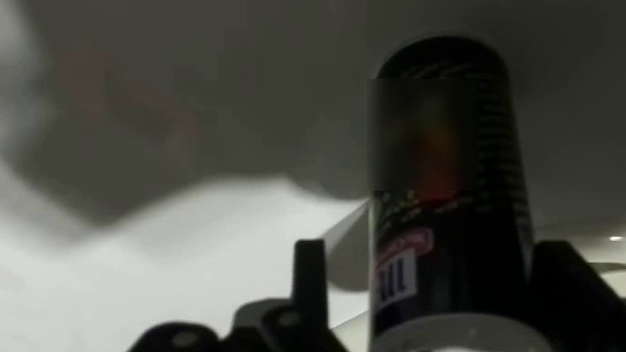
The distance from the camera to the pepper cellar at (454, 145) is eighteen centimetres.
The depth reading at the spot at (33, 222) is twenty-eight centimetres.
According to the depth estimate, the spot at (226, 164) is twenty-five centimetres from the camera.
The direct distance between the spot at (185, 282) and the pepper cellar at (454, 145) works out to seventeen centimetres.
